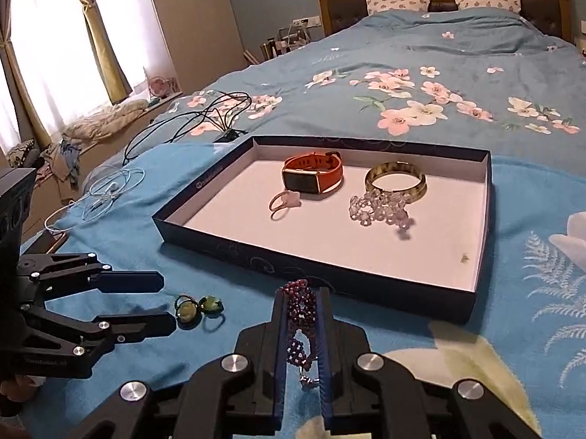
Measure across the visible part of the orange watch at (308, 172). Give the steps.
Real span ~ 6.2 cm
Endpoints: (282, 174), (342, 171)
Span in the image = sqrt((342 - 282)**2 + (174 - 171)**2) = 60 px
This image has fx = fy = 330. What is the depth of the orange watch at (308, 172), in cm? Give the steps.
Distance from the camera = focal length * real span / span in the image = 330 * 6.2 / 60 = 34.1 cm
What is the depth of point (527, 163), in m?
0.283
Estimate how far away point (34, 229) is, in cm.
156.9
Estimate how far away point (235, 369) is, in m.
0.072
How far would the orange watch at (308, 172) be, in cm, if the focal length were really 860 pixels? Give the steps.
Distance from the camera = focal length * real span / span in the image = 860 * 6.2 / 60 = 88.9 cm
